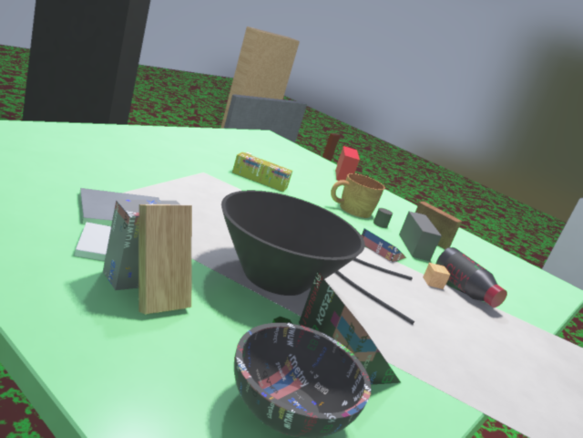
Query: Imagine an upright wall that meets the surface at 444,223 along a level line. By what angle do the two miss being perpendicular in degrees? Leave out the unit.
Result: 90
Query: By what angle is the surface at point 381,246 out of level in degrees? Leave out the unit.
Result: 90
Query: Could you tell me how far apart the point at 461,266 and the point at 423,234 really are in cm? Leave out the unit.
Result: 8.8
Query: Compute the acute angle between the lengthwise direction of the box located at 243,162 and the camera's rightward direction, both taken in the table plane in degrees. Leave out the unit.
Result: 15
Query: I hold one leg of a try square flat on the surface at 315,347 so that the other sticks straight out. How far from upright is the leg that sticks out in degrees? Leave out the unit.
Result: 77
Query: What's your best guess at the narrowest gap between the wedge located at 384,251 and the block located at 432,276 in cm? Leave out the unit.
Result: 4.8
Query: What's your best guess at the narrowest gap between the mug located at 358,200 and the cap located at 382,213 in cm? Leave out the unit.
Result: 0.9
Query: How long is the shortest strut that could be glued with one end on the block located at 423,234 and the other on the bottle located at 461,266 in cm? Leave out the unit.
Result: 3.4
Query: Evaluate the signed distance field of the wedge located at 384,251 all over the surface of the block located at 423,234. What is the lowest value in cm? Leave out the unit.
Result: 1.4
